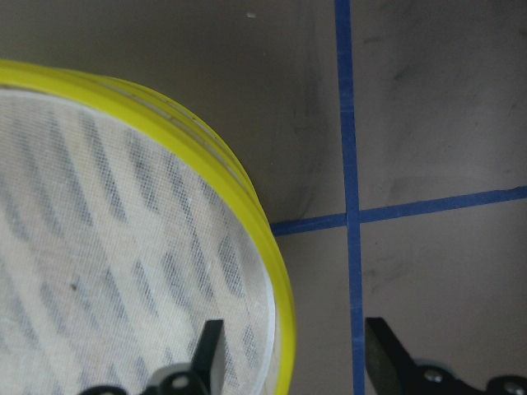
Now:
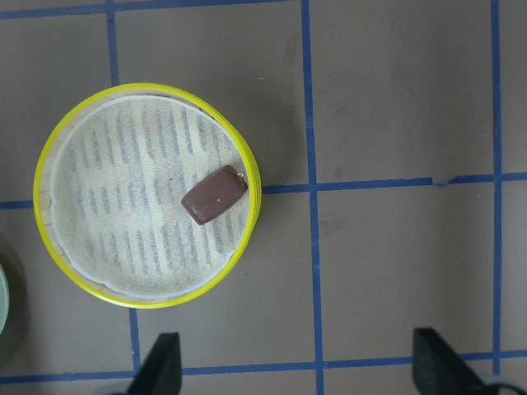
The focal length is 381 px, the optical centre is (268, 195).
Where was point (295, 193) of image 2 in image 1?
[322, 231]
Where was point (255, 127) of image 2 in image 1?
[246, 116]
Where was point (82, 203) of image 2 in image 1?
out of view
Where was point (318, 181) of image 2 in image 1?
[361, 207]
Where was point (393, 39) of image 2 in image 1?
out of view
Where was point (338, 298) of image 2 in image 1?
hidden
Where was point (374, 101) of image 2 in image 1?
[461, 57]
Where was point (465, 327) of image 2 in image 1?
out of view
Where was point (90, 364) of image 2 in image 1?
out of view
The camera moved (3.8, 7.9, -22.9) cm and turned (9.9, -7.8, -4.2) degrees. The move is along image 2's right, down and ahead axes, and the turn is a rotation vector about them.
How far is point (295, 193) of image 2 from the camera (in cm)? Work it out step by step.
Match in image 1: (322, 231)
Lens distortion: small
Corrected for the turn = (322, 231) rotated by (-9.9, 7.8, 4.2) degrees = (374, 308)
Shift in y = 308 - 193 = 115 px
Pixels from centre = 308 - 195 = 113 px
Depth = (focal length × move down - pixels from centre × move ahead) / shift = (381 × 7.9 - 113 × (-22.9)) / 115 = (3009.9 - (-2587.7)) / 115 = 5597.6 / 115 = 48.7 cm
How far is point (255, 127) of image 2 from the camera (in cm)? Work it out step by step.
Match in image 1: (246, 116)
Lens distortion: small
Corrected for the turn = (246, 116) rotated by (-9.9, 7.8, 4.2) degrees = (301, 183)
Shift in y = 183 - 127 = 56 px
Pixels from centre = 183 - 195 = -12 px
Depth = (focal length × move down - pixels from centre × move ahead) / shift = (381 × 7.9 - (-12) × (-22.9)) / 56 = (3009.9 - 274.8) / 56 = 2735.1 / 56 = 48.8 cm
